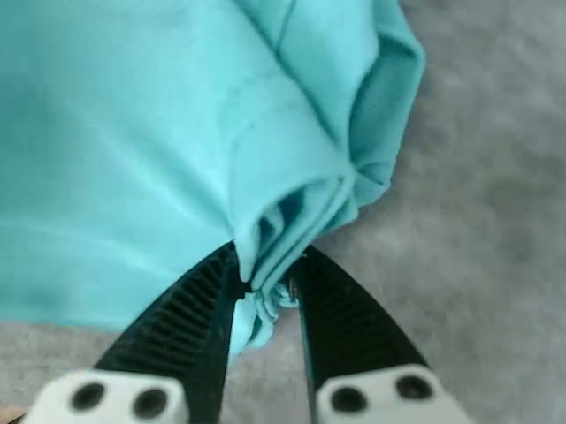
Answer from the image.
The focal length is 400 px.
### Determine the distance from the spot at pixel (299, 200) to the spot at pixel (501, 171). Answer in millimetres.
Approx. 65 millimetres

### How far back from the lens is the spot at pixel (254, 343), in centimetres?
Approx. 17.2 centimetres

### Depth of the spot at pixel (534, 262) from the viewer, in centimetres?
Approx. 14.4 centimetres

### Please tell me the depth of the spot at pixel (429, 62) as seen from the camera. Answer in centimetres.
Approx. 11.3 centimetres

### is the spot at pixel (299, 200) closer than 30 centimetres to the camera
Yes

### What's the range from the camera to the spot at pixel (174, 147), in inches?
Approx. 5.3 inches

